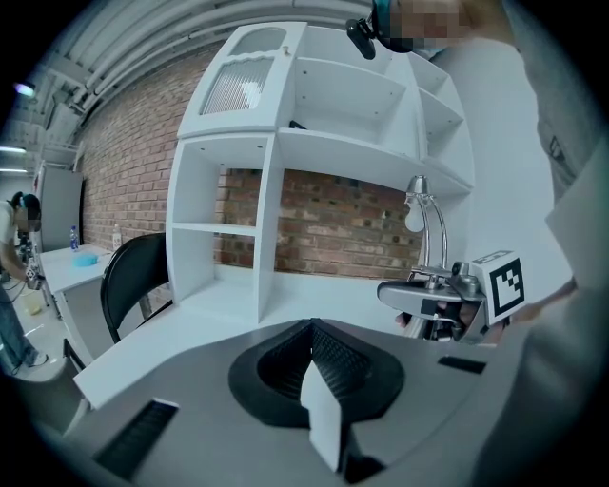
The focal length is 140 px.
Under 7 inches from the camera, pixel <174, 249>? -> no
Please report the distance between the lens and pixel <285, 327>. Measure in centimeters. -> 9.4 centimeters
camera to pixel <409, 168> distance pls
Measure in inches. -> 13.8 inches
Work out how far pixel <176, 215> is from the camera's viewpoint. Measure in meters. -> 0.315 meters
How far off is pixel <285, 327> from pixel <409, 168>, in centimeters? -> 51.0 centimeters
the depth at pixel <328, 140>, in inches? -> 12.0 inches
